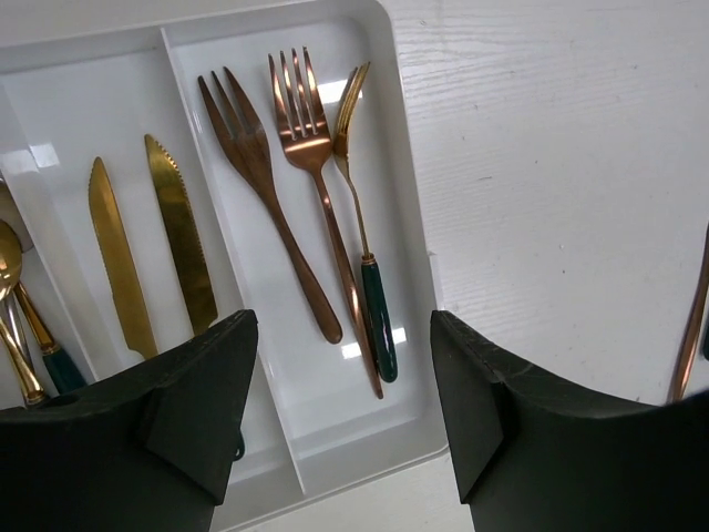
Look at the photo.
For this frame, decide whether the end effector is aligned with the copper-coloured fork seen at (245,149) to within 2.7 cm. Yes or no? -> no
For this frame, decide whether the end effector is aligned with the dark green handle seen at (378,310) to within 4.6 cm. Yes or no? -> no
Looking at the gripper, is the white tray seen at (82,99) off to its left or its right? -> It's left for the white tray seen at (82,99).
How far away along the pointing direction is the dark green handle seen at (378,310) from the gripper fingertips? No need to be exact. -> Approx. 3 in.
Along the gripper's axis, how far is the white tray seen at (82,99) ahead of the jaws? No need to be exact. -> The white tray seen at (82,99) is 4 in ahead.
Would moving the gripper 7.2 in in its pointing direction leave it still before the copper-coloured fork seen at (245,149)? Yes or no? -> no
